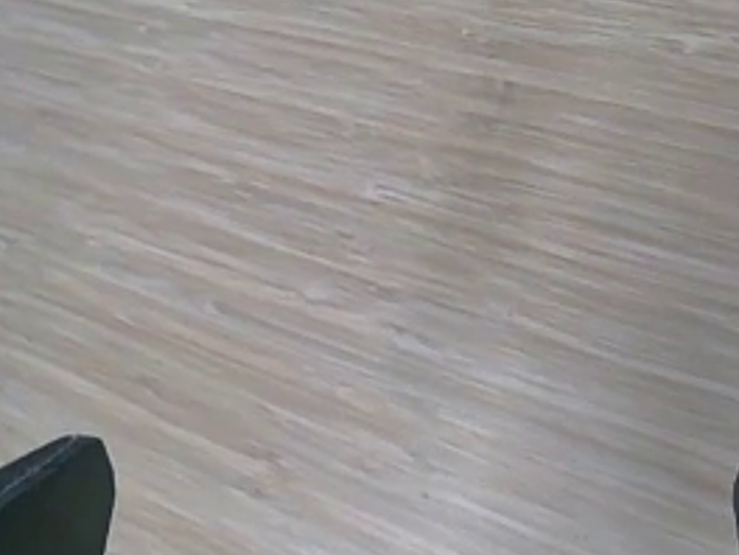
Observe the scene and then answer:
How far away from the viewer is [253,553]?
1.142 ft

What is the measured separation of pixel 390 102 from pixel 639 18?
0.264 feet

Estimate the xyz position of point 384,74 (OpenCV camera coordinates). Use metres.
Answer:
(0.005, -0.063, 0.346)

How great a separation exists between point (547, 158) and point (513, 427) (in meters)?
0.077

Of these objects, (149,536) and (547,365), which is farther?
(149,536)

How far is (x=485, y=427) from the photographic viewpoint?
12.27 inches

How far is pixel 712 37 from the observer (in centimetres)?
29.3

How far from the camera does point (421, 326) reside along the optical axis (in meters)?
0.327

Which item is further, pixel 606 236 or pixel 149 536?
pixel 149 536

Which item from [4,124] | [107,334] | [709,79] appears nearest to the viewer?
[709,79]

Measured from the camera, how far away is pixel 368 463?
0.330 meters

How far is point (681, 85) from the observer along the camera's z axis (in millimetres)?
295

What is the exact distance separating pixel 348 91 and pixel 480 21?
0.158ft

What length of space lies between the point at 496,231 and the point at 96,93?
172mm

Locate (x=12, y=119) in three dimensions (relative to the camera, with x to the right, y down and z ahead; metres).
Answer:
(-0.136, -0.060, 0.431)

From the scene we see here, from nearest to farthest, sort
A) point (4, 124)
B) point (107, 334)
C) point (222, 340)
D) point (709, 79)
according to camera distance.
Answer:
point (709, 79), point (222, 340), point (107, 334), point (4, 124)

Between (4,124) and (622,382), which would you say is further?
(4,124)

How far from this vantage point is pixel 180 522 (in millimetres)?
365

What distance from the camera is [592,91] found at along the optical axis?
0.309m

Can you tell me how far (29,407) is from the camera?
408 mm

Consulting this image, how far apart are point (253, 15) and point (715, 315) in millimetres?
187

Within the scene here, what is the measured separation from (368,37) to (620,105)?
0.290 ft

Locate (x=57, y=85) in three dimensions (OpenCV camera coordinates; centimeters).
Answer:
(-11.6, -7.1, 42.1)
